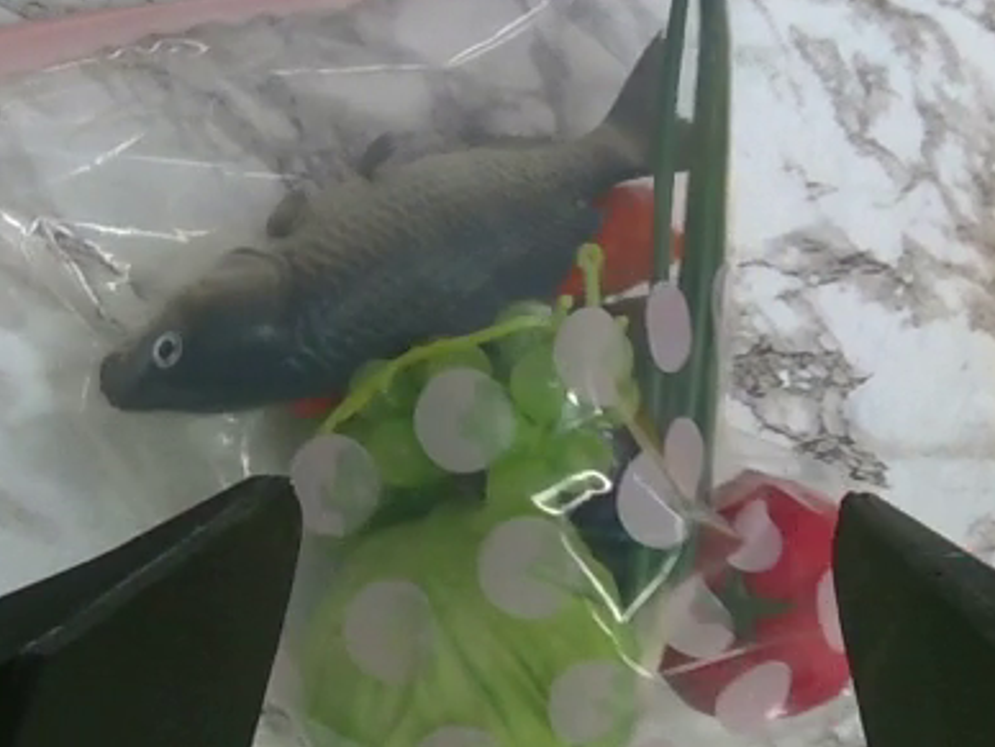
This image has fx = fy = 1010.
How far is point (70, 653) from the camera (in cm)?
8.6
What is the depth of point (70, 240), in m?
0.289
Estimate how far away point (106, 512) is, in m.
0.299
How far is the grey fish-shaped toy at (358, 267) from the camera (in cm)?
31.0
